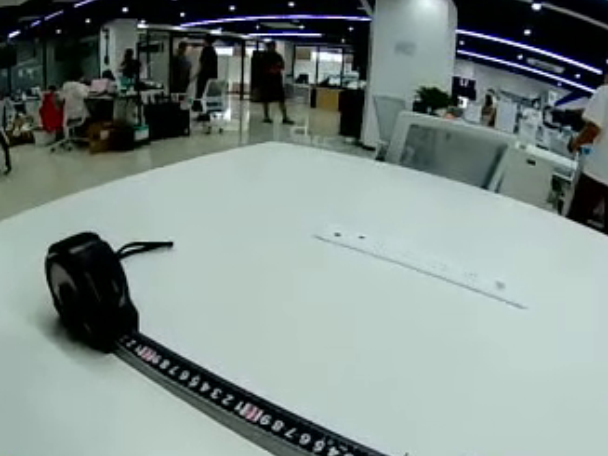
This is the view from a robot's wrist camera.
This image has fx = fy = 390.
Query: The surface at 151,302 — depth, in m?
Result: ~0.35 metres
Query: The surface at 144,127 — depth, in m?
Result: ~4.68 metres
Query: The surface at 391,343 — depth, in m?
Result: ~0.33 metres
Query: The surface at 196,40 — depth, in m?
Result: ~5.81 metres
